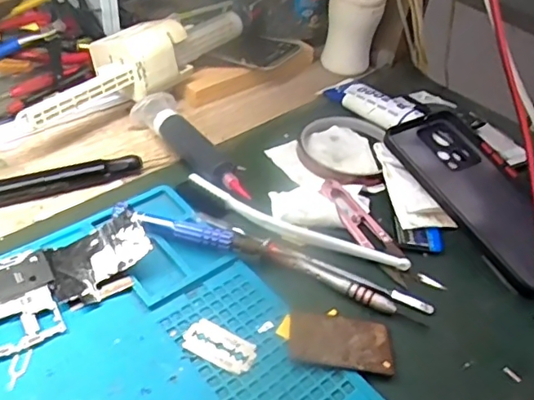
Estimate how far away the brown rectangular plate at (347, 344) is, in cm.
32.7
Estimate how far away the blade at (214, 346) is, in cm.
31.9
